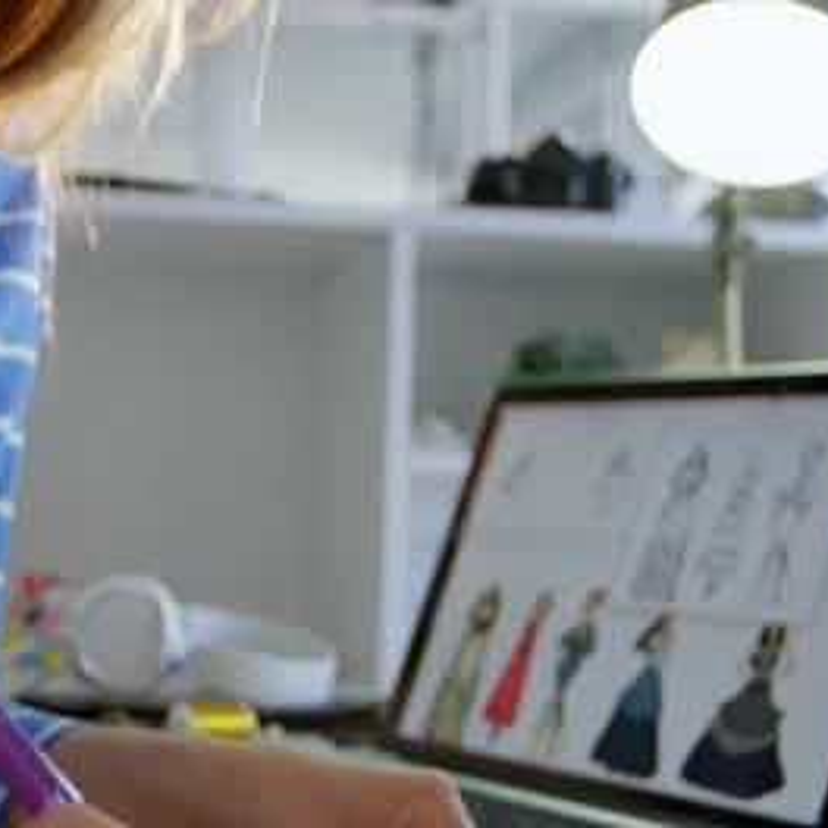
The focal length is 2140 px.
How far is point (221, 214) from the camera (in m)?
1.60
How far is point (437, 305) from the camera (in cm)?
191.1
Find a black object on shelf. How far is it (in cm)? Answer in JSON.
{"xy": [550, 180], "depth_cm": 171.5}
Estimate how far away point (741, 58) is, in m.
1.21
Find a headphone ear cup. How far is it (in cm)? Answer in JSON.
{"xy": [127, 635], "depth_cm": 142.7}
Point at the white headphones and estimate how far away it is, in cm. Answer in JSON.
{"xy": [196, 641], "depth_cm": 148.6}
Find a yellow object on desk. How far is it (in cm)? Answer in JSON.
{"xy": [214, 719], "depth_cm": 128.5}
